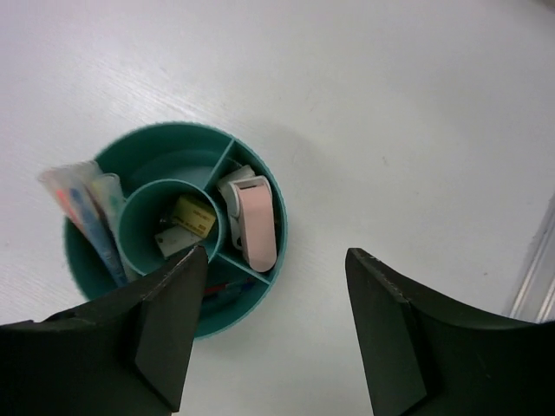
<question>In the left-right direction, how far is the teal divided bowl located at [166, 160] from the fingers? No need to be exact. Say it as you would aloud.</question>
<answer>left: nine centimetres</answer>
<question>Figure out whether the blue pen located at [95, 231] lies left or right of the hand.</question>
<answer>left</answer>
